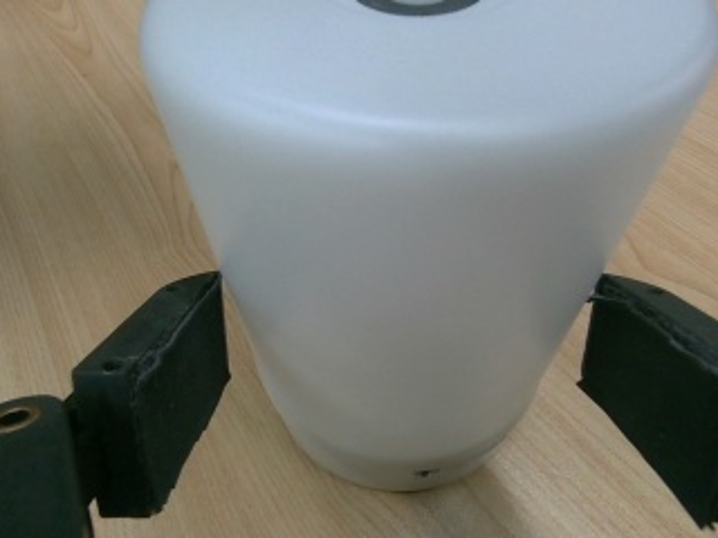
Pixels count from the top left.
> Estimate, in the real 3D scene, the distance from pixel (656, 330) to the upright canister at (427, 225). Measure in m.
~0.04 m
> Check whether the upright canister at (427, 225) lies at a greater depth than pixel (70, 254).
No
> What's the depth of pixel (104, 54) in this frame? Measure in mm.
~310 mm
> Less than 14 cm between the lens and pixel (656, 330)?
Yes
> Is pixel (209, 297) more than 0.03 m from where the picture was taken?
Yes
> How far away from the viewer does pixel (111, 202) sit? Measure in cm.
~22 cm
